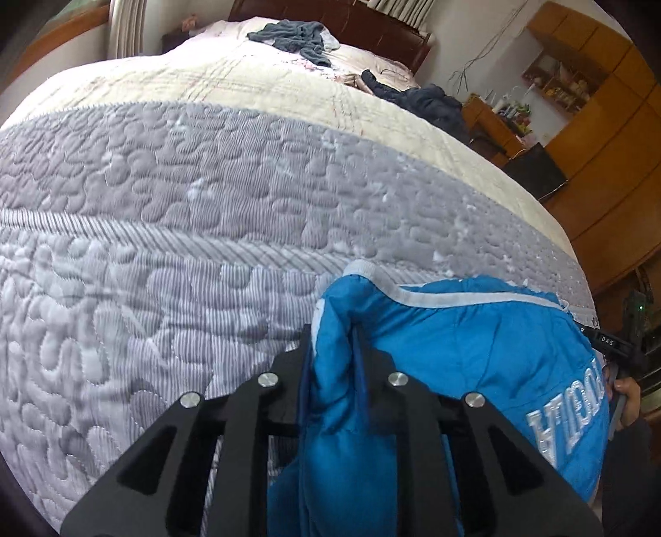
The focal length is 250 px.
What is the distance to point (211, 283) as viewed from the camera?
12.3cm

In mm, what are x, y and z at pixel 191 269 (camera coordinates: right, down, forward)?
(-76, 0, 122)

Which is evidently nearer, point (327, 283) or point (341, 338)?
point (341, 338)

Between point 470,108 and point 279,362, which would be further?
point 470,108

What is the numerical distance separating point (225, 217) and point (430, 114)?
1.989 ft

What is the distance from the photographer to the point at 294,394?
7.4 centimetres

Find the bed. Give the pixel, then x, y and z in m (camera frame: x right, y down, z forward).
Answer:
(206, 174), at (-0.089, -0.068, 0.155)

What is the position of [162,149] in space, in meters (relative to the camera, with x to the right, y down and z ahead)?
(-0.135, -0.096, 0.150)

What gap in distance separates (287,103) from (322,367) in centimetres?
28.3

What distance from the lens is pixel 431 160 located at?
0.987ft

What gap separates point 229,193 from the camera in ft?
0.50

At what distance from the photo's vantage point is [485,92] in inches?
73.27

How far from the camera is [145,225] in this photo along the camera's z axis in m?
0.12

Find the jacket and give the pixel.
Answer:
(454, 350)

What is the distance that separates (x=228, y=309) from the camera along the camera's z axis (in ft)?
0.40

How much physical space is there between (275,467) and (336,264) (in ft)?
0.40

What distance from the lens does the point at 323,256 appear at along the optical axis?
158mm

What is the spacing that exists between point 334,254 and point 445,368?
10.6cm

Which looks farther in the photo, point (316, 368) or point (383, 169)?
point (383, 169)
